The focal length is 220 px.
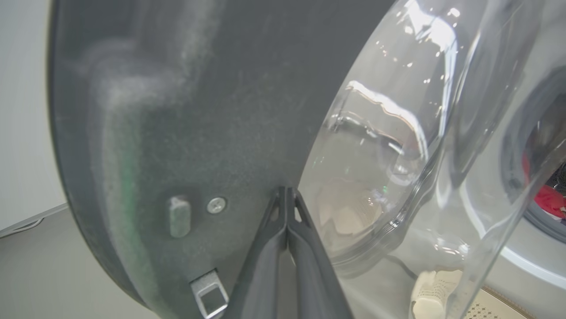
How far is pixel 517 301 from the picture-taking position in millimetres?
318

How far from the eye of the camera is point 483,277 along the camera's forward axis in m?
0.33

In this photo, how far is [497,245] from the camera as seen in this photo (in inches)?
12.40
